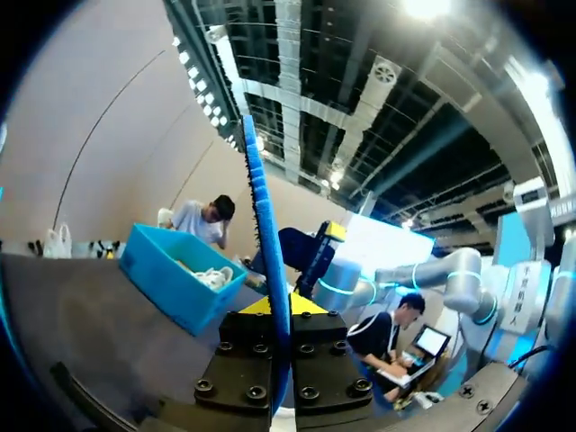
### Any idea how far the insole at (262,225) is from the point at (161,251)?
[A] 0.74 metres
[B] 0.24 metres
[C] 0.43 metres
[C]

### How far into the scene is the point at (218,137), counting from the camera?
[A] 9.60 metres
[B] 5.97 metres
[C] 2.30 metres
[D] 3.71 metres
[C]

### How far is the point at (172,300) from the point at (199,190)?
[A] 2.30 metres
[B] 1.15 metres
[A]

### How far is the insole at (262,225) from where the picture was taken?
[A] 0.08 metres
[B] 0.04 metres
[A]

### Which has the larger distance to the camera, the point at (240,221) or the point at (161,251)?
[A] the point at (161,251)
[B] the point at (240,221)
[B]

